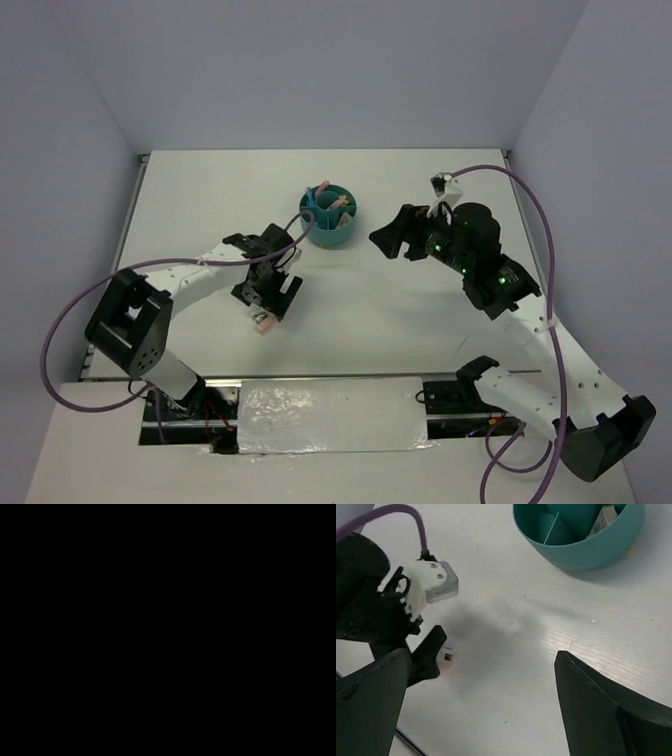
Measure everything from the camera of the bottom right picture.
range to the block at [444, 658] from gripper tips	14in
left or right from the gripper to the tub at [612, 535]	Right
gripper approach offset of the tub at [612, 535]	8in
